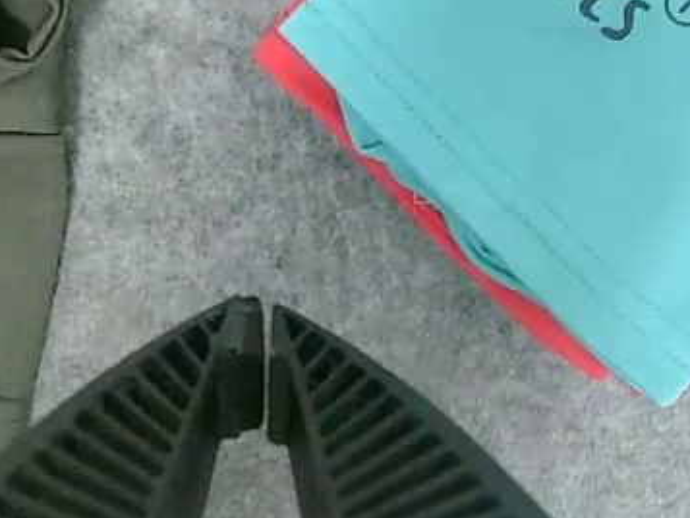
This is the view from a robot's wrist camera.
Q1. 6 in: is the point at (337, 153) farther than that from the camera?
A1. Yes

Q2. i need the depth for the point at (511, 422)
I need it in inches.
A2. ~11.6 in

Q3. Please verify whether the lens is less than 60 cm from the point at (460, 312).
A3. Yes

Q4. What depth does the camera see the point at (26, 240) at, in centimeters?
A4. ~26.6 cm

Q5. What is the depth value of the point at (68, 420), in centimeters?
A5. ~10.2 cm

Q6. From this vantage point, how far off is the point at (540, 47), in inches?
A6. ~8.6 in

